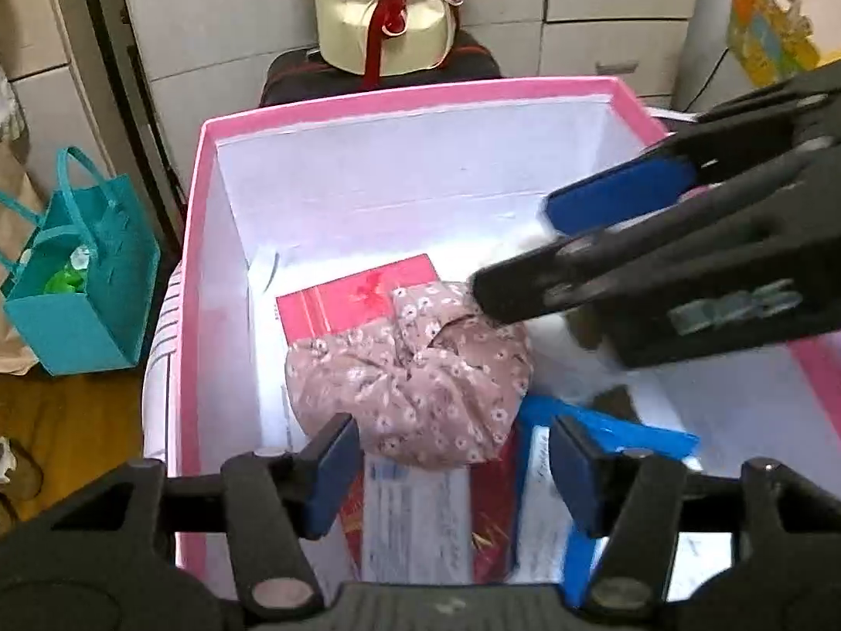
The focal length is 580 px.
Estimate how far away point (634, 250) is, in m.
0.115
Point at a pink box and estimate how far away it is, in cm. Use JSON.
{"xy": [195, 248], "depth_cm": 19.1}
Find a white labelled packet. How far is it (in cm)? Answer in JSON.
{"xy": [415, 523], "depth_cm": 20.6}
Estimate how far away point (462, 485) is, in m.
0.216
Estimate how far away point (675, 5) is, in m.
0.997
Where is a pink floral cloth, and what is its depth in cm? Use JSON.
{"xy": [415, 391], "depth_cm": 20.9}
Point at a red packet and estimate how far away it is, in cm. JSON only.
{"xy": [357, 298], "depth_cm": 30.4}
